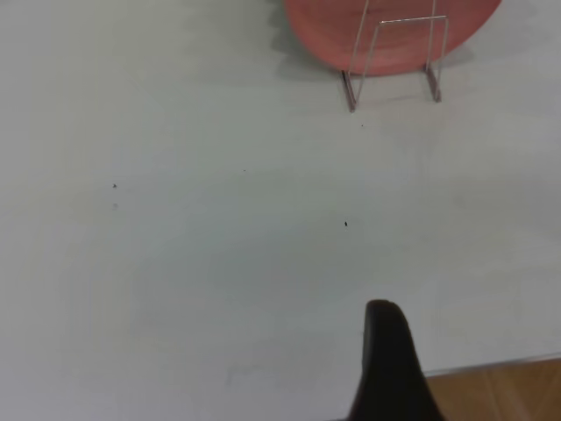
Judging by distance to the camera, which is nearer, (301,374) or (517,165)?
(301,374)

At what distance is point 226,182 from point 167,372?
17.6 cm

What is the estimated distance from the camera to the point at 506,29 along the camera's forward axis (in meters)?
0.57

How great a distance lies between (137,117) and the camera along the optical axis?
1.765ft

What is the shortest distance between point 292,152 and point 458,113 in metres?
0.17

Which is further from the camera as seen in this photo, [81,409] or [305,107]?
[305,107]

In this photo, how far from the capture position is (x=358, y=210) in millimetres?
481

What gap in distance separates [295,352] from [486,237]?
19.1cm

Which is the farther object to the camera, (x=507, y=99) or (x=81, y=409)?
(x=507, y=99)

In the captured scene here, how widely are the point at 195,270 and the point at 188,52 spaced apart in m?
0.25

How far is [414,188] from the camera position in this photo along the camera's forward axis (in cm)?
49.0

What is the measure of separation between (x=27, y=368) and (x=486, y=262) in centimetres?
38.2

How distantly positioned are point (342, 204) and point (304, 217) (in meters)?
0.04

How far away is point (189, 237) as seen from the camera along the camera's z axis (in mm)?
475

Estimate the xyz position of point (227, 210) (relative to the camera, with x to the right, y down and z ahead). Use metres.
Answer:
(-0.054, -0.006, 0.486)

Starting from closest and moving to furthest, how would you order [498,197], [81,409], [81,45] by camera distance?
[81,409] < [498,197] < [81,45]

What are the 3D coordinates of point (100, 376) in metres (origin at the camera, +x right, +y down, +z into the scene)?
(-0.145, 0.125, 0.422)

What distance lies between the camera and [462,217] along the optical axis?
474 mm

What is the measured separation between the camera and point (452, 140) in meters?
0.51

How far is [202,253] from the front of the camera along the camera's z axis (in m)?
0.47

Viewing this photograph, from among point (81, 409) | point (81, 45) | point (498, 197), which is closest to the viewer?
point (81, 409)

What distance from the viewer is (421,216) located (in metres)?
0.48

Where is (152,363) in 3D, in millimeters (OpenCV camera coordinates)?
(-106, 116, 425)
